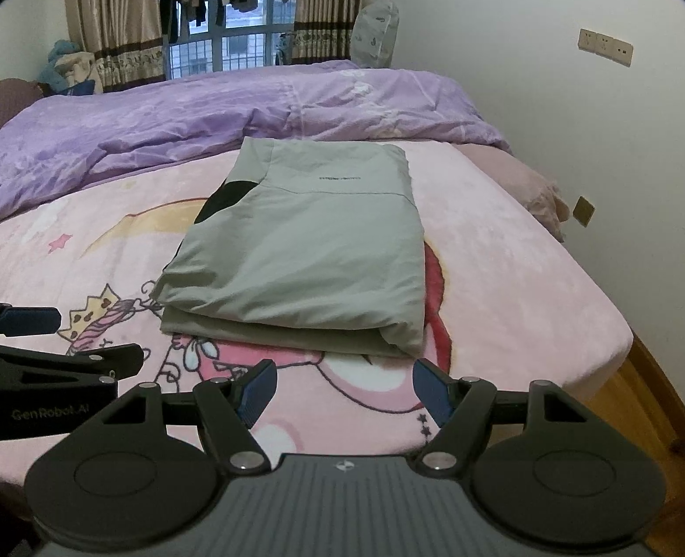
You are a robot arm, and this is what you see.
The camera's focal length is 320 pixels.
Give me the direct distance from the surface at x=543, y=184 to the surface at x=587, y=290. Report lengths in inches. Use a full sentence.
The segment joining the surface at x=543, y=184 and the surface at x=587, y=290 has a length of 15.3 inches.

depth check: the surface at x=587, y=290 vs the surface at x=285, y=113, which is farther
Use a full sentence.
In this photo, of the surface at x=587, y=290 and the surface at x=285, y=113, the more distant one is the surface at x=285, y=113.

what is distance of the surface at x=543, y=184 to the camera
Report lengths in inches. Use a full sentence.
The z-distance from the camera to the surface at x=543, y=184 is 25.6 inches.

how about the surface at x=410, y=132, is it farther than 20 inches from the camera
Yep

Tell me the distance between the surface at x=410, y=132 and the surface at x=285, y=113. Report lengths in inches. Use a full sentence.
The surface at x=285, y=113 lies at a distance from the surface at x=410, y=132 of about 11.5 inches.

